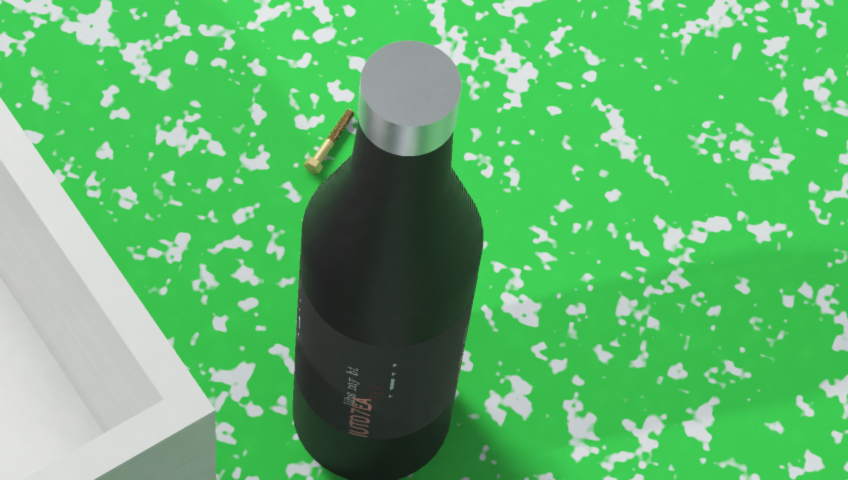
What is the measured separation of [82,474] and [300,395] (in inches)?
5.06

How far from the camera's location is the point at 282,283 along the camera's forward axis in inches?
37.74

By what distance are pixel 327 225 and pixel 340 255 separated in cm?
1.1

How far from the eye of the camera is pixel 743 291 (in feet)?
3.185

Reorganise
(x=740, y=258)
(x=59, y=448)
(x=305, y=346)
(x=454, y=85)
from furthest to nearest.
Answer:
(x=740, y=258), (x=59, y=448), (x=305, y=346), (x=454, y=85)

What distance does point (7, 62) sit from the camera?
998 millimetres

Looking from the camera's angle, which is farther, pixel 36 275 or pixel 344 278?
pixel 36 275

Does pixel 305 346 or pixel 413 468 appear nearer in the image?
pixel 305 346

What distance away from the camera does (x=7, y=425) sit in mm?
919

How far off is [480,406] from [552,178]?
105mm

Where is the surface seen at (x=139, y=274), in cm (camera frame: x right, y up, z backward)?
(-11.0, -1.3, -95.6)

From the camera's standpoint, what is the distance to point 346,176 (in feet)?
2.563

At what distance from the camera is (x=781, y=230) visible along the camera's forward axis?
98.5cm

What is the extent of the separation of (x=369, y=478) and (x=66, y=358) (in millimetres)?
120

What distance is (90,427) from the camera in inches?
36.26

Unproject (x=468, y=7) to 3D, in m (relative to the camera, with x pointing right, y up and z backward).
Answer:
(0.018, 0.096, -1.026)

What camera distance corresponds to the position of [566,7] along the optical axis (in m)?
1.029
